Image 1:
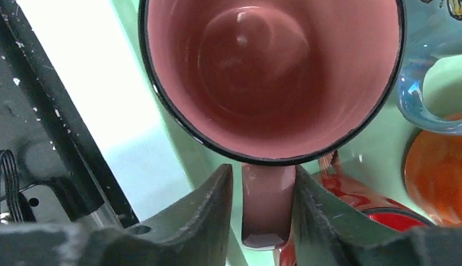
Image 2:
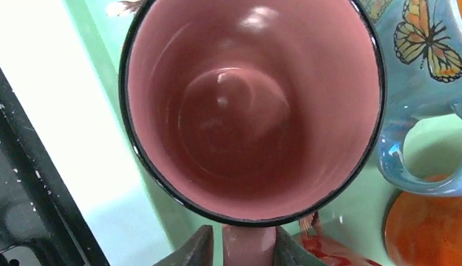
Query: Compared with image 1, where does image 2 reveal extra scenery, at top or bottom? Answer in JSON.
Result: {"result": "top"}
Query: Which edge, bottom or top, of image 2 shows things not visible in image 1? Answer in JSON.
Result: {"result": "top"}
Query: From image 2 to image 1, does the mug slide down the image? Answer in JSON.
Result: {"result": "no"}
